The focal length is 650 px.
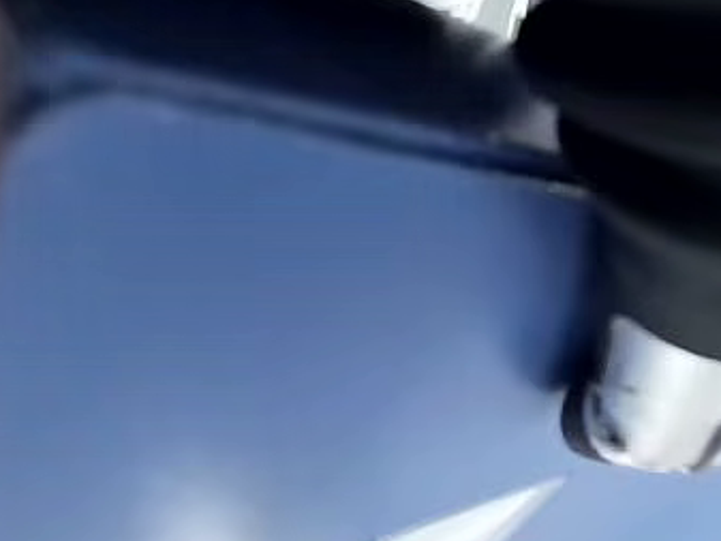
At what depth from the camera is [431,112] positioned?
0.06 metres

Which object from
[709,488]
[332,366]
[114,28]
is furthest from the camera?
[709,488]

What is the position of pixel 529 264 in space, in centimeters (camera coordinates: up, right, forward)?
(0.1, 1.9, 7.1)

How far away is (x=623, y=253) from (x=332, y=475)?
0.147 feet

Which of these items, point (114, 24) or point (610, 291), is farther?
point (610, 291)

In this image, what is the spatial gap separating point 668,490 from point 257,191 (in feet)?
0.35

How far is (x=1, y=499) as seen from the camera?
6.2cm

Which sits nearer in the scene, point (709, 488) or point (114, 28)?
point (114, 28)

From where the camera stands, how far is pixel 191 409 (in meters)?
0.07

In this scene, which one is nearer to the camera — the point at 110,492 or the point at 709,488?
the point at 110,492

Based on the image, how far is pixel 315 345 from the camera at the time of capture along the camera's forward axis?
68mm

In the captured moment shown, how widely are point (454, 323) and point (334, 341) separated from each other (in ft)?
0.05

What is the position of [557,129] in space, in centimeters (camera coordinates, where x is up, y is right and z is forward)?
(1.4, 1.9, 6.3)

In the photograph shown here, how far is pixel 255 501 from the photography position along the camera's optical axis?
0.08 m

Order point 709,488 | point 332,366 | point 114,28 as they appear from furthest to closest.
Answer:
point 709,488 > point 332,366 > point 114,28

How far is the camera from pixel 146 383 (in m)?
0.06

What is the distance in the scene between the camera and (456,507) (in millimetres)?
95

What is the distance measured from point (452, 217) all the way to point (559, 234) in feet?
0.05

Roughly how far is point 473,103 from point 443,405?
3.7cm

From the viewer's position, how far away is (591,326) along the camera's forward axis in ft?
0.26

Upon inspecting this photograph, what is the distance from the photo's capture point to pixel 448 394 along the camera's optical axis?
0.259ft

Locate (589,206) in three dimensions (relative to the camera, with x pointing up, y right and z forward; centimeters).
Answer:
(0.7, 2.4, 6.7)

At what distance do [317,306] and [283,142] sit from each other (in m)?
0.02
